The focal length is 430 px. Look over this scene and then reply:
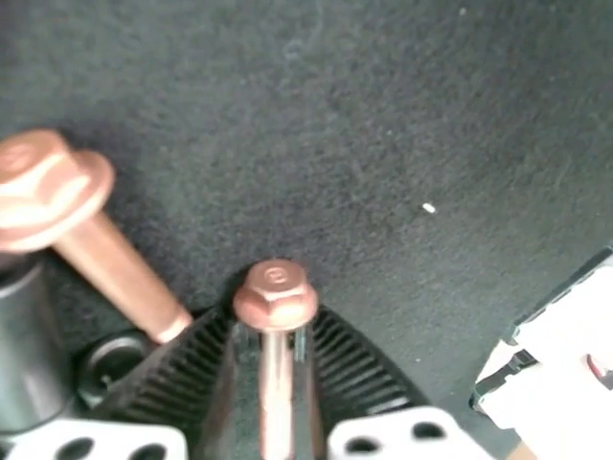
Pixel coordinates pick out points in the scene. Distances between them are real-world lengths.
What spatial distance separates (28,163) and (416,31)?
0.284 ft

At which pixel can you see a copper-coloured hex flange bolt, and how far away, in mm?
(275, 296), 108 mm

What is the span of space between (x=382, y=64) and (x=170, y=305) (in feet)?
0.254

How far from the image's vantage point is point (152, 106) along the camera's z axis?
0.089 metres

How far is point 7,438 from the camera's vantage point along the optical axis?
9.3 cm

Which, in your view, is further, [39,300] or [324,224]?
[324,224]

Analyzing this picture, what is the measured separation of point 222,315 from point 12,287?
0.050 metres

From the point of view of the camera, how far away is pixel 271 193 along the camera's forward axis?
0.111 metres

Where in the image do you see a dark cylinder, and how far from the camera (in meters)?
(19, 335), 0.085 meters

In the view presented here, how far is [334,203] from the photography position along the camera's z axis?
0.121 metres

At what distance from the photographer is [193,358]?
0.319 feet

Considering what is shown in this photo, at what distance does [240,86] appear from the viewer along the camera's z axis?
9.3cm

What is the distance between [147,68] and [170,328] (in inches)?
2.31

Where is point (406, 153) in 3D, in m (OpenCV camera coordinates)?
(0.028, -0.021, 0.122)

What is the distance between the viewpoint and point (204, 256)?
0.114 m

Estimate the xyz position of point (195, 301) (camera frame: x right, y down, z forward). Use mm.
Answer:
(-31, 21, 121)

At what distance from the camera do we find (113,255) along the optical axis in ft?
0.300

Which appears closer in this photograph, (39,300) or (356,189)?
(39,300)
